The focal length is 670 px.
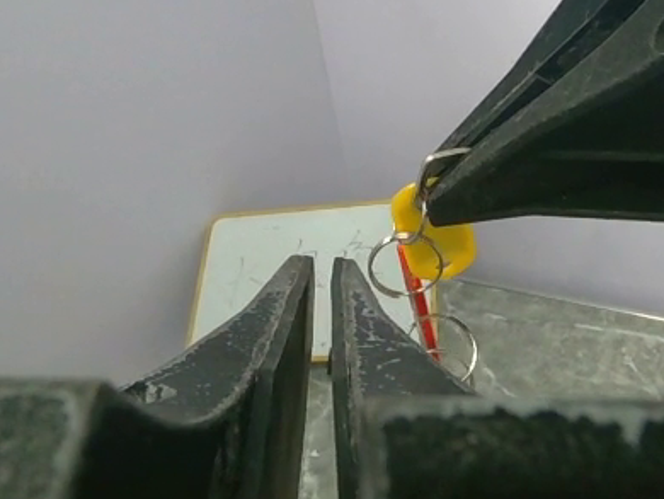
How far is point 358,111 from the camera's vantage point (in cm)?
96.0

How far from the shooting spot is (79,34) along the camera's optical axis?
0.695m

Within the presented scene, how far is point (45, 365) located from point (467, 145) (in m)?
0.685

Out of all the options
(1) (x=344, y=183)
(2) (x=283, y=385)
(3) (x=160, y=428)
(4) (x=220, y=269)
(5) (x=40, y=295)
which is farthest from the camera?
(1) (x=344, y=183)

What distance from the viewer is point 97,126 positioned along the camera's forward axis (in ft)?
2.404

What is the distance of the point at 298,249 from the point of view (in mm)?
838

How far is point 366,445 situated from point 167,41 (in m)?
0.805

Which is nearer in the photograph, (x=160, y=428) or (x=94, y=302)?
(x=160, y=428)

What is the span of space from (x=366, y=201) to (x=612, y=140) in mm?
693

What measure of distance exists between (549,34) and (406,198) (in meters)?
0.061

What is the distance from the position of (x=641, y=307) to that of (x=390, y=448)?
86.2 cm

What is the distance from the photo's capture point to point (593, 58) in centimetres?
14.3

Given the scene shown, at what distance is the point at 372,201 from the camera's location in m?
0.849

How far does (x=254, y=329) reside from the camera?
10.2cm

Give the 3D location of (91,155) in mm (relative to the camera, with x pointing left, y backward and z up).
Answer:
(265, -735, 104)

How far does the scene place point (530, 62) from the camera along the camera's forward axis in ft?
0.525

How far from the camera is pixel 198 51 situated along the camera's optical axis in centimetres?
80.5

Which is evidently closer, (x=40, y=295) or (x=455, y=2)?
(x=40, y=295)

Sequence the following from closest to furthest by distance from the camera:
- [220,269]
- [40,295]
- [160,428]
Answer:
[160,428] → [40,295] → [220,269]

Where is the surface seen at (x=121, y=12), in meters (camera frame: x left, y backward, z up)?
(0.233, -0.724, 0.263)

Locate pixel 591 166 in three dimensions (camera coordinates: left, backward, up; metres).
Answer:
(-0.068, -0.171, 0.022)

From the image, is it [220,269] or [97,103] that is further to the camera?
[220,269]

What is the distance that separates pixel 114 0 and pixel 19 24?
109 mm
